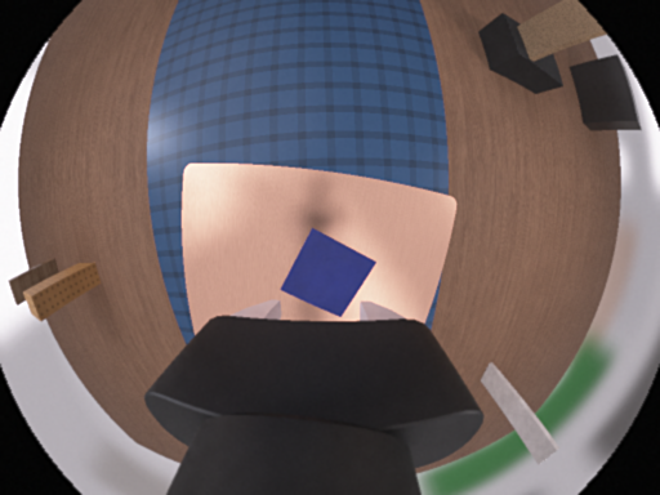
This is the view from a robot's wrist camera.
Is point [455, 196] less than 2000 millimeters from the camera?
yes

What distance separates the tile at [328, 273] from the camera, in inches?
12.6 inches

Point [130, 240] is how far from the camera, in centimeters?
89.7 centimeters

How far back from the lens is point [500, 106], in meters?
0.791 meters

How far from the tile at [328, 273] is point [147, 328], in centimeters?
154.7 centimeters

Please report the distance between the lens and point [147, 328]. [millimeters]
1057 millimeters

